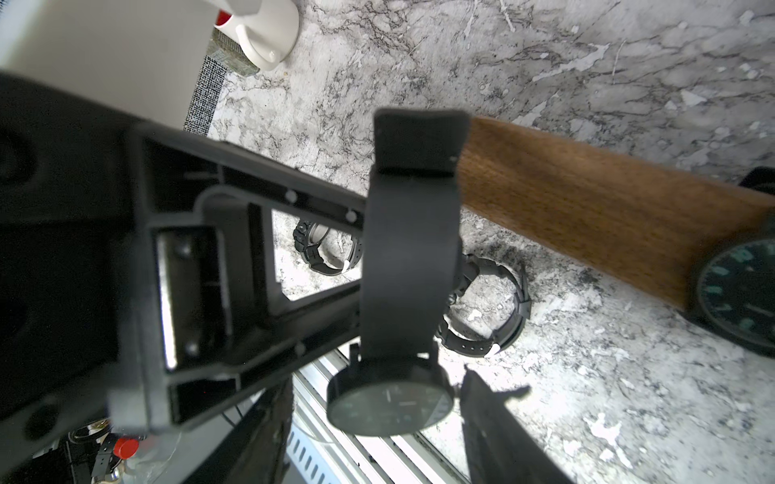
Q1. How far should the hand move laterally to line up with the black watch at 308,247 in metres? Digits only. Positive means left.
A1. 0.078

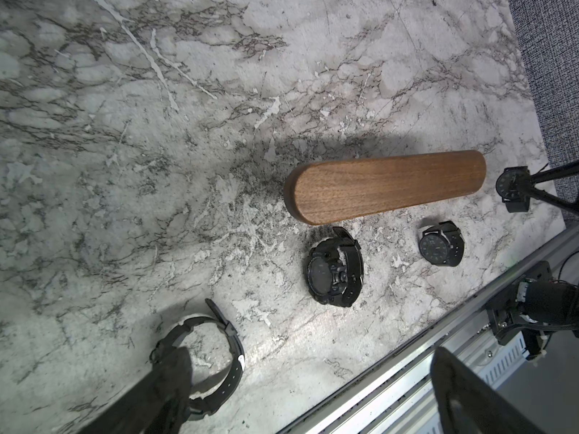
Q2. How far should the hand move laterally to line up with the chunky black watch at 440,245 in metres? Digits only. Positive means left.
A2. -0.177

